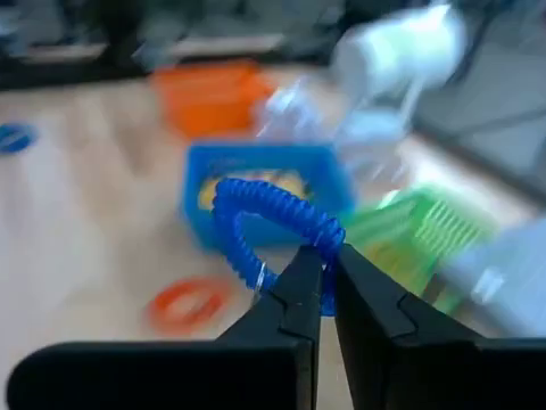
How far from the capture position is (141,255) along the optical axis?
1.122 feet

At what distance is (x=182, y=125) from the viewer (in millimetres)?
492

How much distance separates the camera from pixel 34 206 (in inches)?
14.97

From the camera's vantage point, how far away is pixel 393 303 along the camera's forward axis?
6.9 cm

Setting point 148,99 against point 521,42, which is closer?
point 148,99

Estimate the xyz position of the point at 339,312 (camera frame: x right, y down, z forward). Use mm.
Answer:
(17, 26, 91)

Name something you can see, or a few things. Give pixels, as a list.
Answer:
- blue rubber band (265, 222)

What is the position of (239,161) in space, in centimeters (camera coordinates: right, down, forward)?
(-3.5, -4.7, 39.9)

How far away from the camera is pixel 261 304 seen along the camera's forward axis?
0.231 feet

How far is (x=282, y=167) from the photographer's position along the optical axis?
16.17 inches

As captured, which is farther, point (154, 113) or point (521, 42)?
point (521, 42)

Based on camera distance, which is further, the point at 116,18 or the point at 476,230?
the point at 116,18

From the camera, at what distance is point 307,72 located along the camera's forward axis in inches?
30.09

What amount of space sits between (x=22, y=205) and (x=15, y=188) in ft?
0.11

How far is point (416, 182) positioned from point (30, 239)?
0.43 meters

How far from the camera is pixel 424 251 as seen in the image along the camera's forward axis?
14.47 inches

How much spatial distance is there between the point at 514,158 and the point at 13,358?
2.81 meters

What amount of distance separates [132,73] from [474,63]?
14.003 ft
